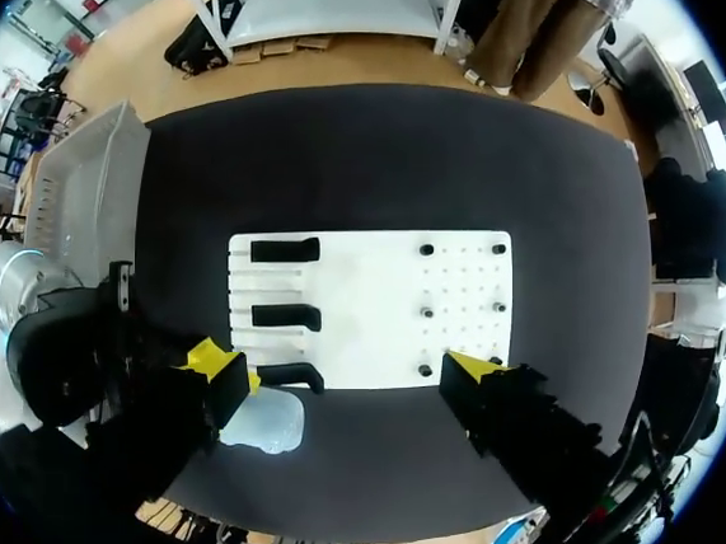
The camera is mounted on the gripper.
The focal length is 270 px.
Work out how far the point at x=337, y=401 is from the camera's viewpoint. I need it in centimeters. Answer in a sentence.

The point at x=337, y=401 has a depth from the camera of 25.8 centimeters.

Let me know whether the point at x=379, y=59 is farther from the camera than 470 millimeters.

Yes

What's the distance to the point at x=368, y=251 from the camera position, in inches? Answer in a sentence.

In this image, the depth of the point at x=368, y=251 is roughly 10.0 inches.

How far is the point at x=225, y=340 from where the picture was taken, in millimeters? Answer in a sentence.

The distance from the camera to the point at x=225, y=340 is 256 millimeters.

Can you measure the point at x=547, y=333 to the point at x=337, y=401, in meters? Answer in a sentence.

Between the point at x=547, y=333 and the point at x=337, y=401, the distance is 0.255 meters.

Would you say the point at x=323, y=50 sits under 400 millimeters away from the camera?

No

